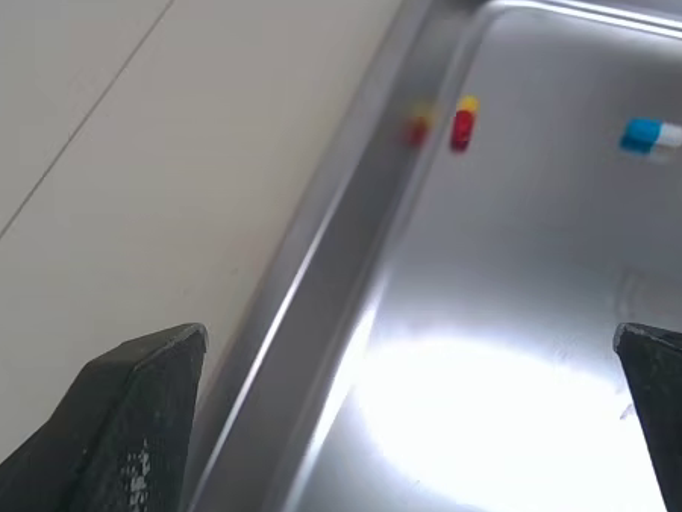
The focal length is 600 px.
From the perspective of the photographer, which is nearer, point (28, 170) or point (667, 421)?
point (667, 421)

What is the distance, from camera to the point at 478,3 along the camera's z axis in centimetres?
25.2

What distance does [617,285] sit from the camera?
189 millimetres

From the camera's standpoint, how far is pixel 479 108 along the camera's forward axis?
232mm

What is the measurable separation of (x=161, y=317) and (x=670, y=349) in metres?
0.15

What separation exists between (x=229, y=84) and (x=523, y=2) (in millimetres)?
129

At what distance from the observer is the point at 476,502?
157 millimetres

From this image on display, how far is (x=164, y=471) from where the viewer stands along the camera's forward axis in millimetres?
78

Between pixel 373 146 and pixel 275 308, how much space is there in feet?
0.22

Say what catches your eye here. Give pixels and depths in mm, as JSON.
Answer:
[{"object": "blue-white capsule", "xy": [650, 135], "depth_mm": 216}, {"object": "red-yellow capsule", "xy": [464, 124], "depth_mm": 222}]

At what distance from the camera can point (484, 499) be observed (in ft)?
0.52

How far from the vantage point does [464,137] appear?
0.722 feet

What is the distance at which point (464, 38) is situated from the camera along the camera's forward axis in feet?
0.82

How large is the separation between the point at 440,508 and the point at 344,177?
0.10 metres

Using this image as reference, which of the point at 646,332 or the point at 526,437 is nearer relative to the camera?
the point at 646,332

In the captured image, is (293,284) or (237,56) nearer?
(293,284)

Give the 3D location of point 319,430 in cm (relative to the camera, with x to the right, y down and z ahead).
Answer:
(-0.6, 5.1, 17.1)

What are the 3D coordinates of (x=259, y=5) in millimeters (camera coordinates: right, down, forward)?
(-36, -112, 274)
